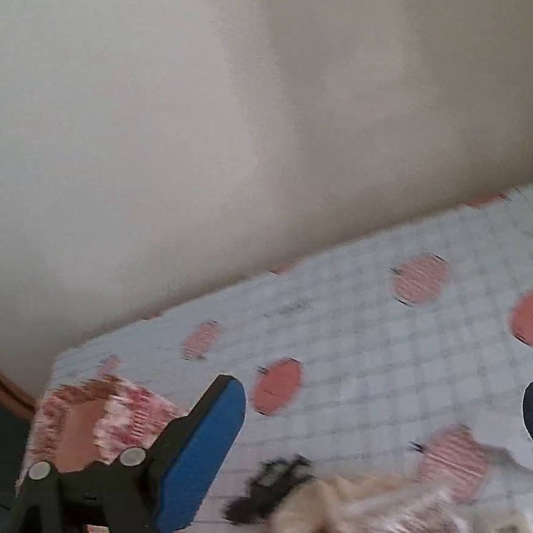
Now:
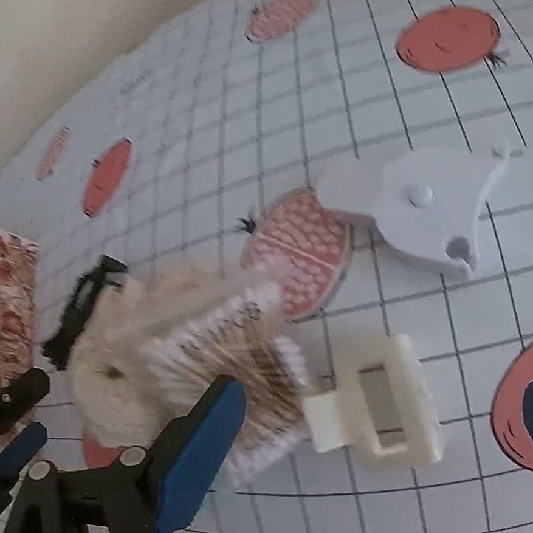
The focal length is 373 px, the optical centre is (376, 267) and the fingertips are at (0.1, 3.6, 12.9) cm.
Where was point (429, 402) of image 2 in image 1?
out of view
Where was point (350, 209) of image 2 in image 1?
[494, 444]
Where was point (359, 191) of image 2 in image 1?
[498, 433]
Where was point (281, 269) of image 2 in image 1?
[445, 476]
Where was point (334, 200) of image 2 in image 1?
[483, 438]
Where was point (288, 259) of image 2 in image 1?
[450, 471]
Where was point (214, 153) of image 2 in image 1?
[384, 393]
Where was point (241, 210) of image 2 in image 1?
[411, 437]
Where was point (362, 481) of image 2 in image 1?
out of view
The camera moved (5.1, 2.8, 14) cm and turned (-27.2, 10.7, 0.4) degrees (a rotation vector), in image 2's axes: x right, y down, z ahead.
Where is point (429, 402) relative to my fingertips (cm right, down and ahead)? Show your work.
In image 1: out of view, so can't triangulate
Depth ≈ 15.9 cm
Right of the camera ≈ 2.4 cm
Down from the camera ≈ 6.1 cm
Offset = (right, down, depth) - fingertips = (2.4, 6.1, 15.9) - (0.1, 3.6, 12.9) = (2.3, 2.5, 3.0) cm
Between the fingers? no
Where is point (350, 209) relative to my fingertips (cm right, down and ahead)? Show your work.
In image 1: (494, 444)
Lens distortion: too large to triangulate
Depth ≈ 18.6 cm
Right of the camera = (x - centre x) · depth / focal length = (350 - 376) · 18.6 / 373 = -1.3 cm
Down from the camera = (y - centre y) · depth / focal length = (209 - 267) · 18.6 / 373 = -2.9 cm
Offset = (right, down, depth) - fingertips = (-1.3, -2.9, 18.6) - (0.1, 3.6, 12.9) = (-1.4, -6.5, 5.7) cm
Between the fingers? no
